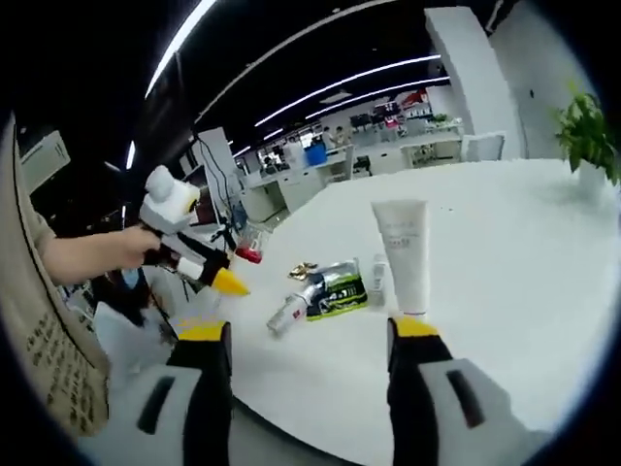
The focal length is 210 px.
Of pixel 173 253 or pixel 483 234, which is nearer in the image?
pixel 173 253

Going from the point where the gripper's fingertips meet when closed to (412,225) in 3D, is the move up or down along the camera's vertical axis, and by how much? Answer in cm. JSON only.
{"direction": "up", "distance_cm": 6.1}

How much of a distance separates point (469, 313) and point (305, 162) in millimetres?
3118

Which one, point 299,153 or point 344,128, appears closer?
point 299,153

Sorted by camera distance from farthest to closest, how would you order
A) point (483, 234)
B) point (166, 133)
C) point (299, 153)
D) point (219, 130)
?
point (219, 130) > point (299, 153) > point (166, 133) > point (483, 234)

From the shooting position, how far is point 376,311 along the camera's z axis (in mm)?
304

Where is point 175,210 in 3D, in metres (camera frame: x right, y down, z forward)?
(-0.167, -0.027, 0.214)

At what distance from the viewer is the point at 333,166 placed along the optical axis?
9.659 ft

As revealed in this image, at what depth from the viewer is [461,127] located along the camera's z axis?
3.114 m

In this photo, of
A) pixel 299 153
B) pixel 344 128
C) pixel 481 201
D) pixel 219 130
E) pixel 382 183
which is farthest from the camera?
pixel 344 128

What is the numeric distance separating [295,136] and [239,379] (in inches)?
237.44

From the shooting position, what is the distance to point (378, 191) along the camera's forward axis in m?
0.847

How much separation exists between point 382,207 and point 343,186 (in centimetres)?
100.0

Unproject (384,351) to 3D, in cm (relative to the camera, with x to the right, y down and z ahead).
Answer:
(10.3, 16.4, 23.0)

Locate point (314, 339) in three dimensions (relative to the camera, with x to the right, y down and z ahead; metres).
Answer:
(0.009, 0.175, 0.299)

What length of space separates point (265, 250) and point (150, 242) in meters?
0.521

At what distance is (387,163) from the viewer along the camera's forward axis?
2171 millimetres

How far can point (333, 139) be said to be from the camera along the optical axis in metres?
5.411

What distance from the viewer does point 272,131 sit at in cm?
530.4

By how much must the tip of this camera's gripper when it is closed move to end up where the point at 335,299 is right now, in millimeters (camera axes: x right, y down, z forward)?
(38, 72, 239)

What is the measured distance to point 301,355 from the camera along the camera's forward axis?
0.277 meters

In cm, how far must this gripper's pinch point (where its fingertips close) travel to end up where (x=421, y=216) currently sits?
13.3

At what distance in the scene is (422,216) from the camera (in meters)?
0.180

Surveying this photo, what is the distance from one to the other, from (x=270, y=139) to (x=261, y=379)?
595.4 centimetres

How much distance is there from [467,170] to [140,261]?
1.130 m

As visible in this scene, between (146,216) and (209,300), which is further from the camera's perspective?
(209,300)

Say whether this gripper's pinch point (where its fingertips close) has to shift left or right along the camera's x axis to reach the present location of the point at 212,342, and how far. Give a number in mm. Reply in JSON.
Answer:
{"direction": "left", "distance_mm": 58}
